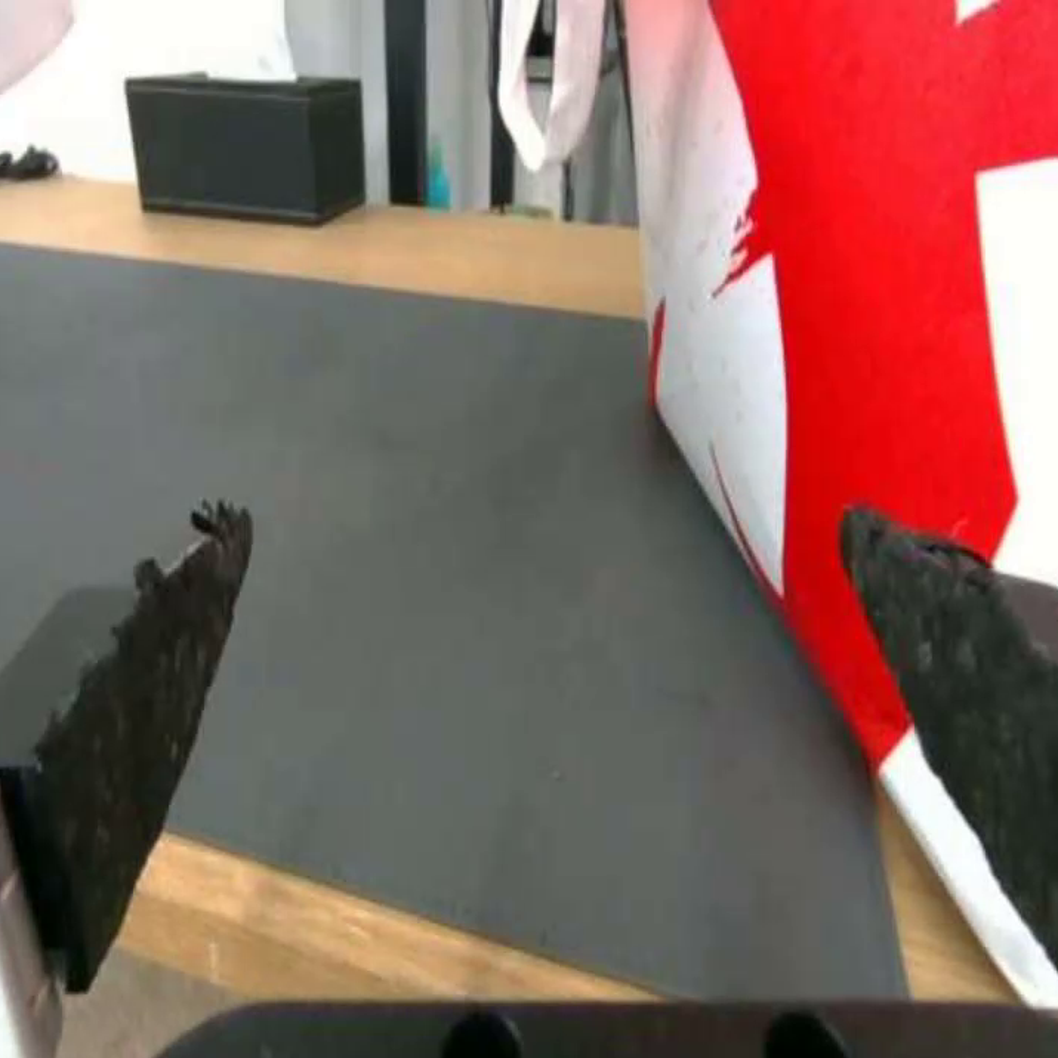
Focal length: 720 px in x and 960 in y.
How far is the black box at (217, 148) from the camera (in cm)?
72.0
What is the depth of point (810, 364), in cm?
18.4
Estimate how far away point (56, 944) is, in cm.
8.1
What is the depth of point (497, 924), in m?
0.185
